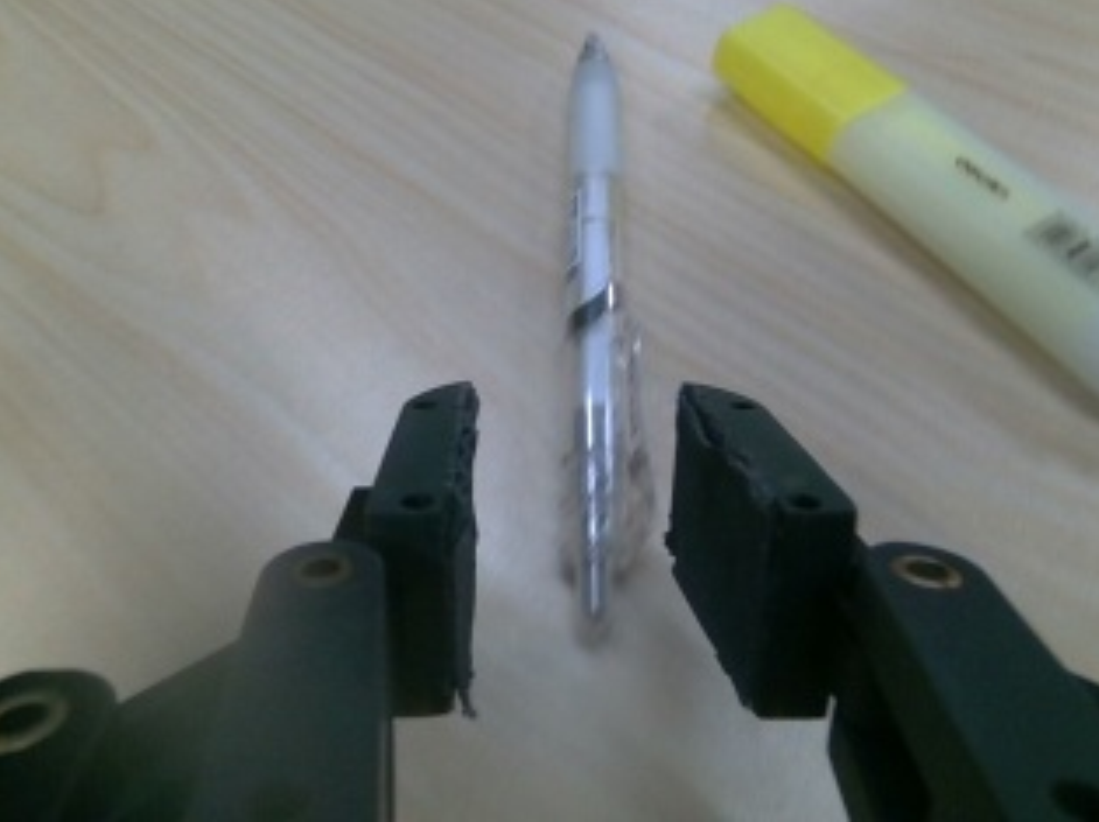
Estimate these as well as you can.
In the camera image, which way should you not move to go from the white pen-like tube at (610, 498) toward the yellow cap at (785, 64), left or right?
left

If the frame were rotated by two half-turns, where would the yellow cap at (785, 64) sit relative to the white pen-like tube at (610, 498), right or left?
right

